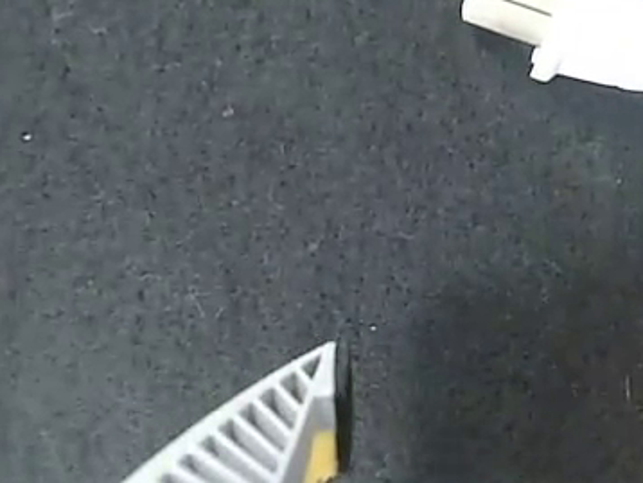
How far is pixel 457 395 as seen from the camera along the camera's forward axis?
5.76 inches

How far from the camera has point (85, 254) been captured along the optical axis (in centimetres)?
15.9

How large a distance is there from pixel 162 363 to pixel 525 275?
69mm

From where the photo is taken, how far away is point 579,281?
144 mm

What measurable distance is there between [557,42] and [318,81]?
44 mm

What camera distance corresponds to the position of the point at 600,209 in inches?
5.68

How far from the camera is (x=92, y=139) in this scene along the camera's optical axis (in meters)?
0.160

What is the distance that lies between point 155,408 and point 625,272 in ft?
0.295

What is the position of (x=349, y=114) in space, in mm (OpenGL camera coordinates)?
(5, 24, -153)

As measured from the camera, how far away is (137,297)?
0.515 ft

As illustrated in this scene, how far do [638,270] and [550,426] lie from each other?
0.032 m

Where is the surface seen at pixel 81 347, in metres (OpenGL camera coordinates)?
(-0.045, -0.020, -0.158)

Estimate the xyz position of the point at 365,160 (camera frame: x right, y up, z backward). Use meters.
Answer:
(0.008, 0.015, -0.152)

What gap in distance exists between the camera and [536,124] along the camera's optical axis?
0.147m

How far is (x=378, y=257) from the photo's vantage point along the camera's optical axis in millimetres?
150

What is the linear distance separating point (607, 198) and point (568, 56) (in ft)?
0.087

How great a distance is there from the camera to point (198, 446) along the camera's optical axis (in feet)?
0.332

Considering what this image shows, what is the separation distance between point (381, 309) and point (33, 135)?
75 mm
